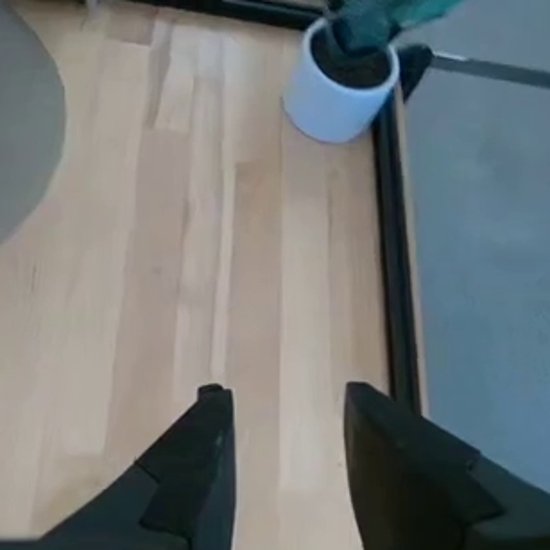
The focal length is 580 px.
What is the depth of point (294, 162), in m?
0.581
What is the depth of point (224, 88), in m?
0.600
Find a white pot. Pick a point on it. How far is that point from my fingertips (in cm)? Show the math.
Where the fingertips would meet: pixel (280, 421), depth ≈ 10.9 cm
White pot: pixel (332, 110), depth ≈ 55.5 cm
Forward = object depth - fingertip depth = 55.5 - 10.9 = 44.6 cm
Right of the fingertips ≈ 9.3 cm
Down from the fingertips ≈ -22.3 cm
Distance = √(forward² + right² + down²) = √(44.6² + 9.3² + (-22.3)²) = 50.7 cm
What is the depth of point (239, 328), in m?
0.498
